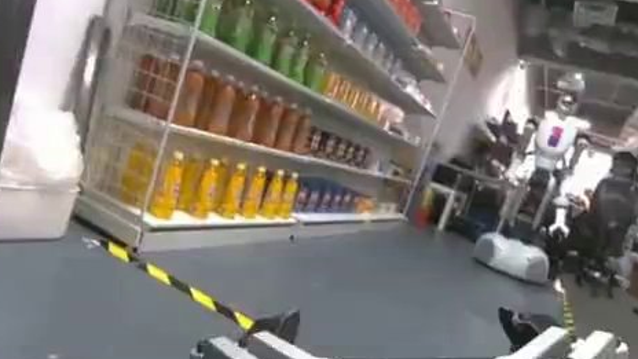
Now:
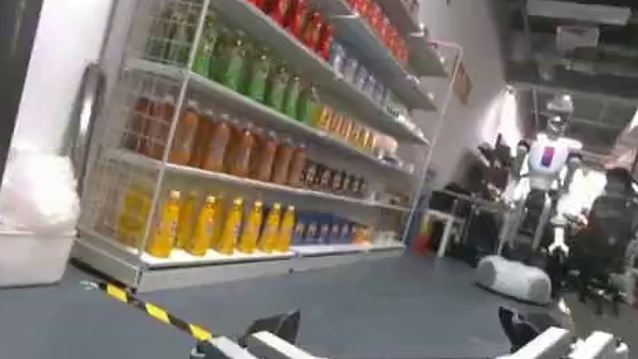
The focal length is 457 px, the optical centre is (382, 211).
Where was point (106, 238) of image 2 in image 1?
[109, 197]
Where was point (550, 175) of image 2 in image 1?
[556, 155]
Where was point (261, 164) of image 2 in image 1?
[266, 129]
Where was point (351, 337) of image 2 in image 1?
[349, 311]
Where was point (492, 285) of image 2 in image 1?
[491, 262]
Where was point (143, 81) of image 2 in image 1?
[149, 38]
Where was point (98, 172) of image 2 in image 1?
[102, 130]
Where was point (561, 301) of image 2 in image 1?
[557, 281]
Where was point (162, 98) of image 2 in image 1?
[168, 56]
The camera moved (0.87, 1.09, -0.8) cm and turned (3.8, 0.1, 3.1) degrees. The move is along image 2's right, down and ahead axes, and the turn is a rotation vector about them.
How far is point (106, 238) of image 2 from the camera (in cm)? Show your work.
Match in image 1: (109, 197)
Lens distortion: small
With the camera's turn undone = (109, 197) rotated by (-3.8, -0.1, -3.1) degrees = (108, 242)
Parallax in y = 242 - 238 = 4 px, too small to triangulate
Depth by eye ≈ 151.1 cm
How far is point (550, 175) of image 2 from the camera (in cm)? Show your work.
Match in image 1: (556, 155)
Lens distortion: small
With the camera's turn undone = (556, 155) rotated by (-3.8, -0.1, -3.1) degrees = (552, 176)
Parallax in x = 552 - 550 = 2 px, too small to triangulate
Depth by eye ≈ 378.4 cm
